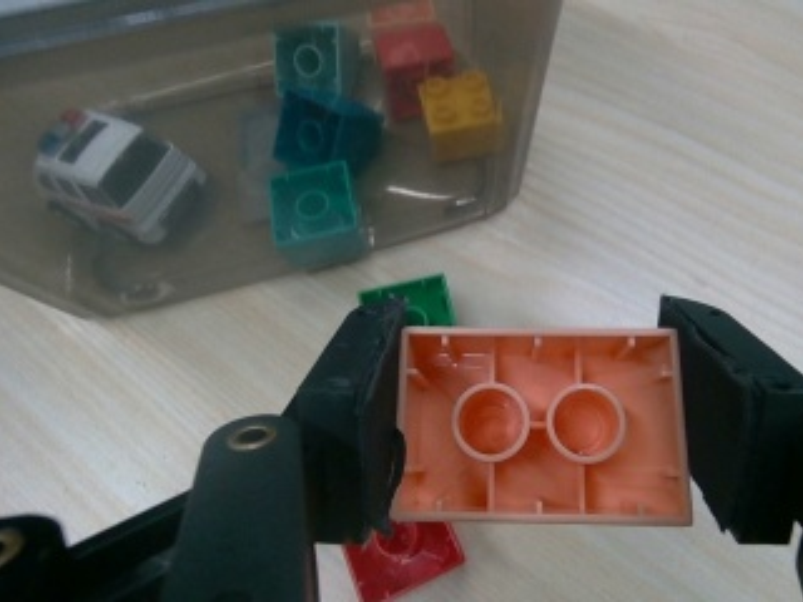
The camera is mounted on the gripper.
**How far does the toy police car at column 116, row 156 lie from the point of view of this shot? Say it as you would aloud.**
Fourteen centimetres

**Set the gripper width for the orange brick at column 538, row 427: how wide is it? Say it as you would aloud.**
Three centimetres

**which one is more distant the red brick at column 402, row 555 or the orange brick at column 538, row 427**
The red brick

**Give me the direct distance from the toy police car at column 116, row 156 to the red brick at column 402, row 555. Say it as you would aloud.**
Thirteen centimetres

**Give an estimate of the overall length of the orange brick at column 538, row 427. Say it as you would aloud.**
Four centimetres

